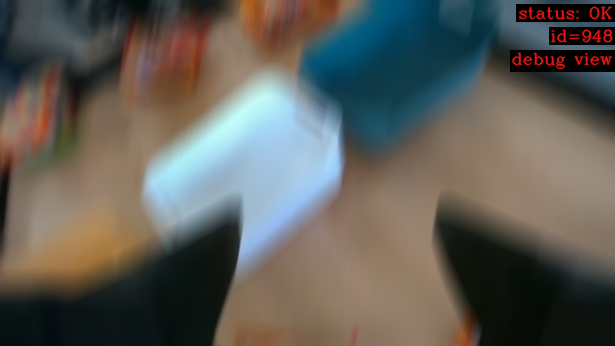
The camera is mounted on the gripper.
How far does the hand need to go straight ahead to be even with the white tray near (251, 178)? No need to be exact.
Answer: 11 in
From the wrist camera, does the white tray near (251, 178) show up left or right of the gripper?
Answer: left
